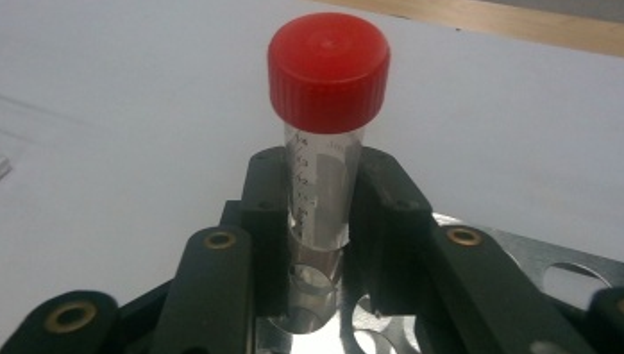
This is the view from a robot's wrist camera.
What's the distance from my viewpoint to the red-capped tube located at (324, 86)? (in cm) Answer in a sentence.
The red-capped tube located at (324, 86) sits 5.6 cm from the camera.
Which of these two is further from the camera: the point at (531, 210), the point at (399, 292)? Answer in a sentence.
Of the point at (531, 210) and the point at (399, 292), the one sitting further away is the point at (531, 210).
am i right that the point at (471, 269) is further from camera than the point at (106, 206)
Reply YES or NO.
NO
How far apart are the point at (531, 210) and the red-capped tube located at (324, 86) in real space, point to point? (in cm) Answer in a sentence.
The point at (531, 210) and the red-capped tube located at (324, 86) are 19.8 cm apart.
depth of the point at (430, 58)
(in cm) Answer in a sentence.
From where the picture was taken, the point at (430, 58) is about 30.0 cm away.
